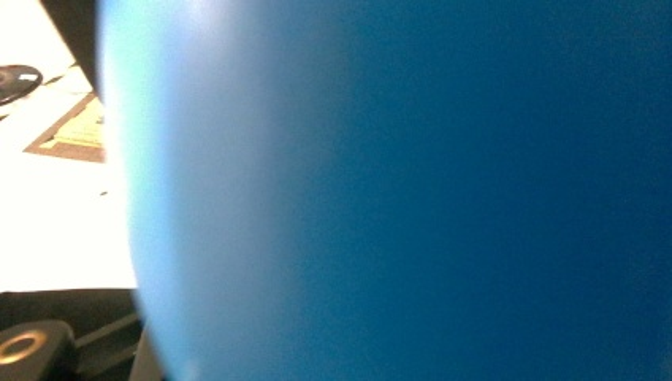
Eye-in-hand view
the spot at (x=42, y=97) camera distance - 5.5 ft
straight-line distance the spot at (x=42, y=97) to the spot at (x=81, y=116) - 1.0 ft
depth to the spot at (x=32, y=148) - 4.7 ft
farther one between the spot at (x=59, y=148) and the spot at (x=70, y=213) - the spot at (x=59, y=148)
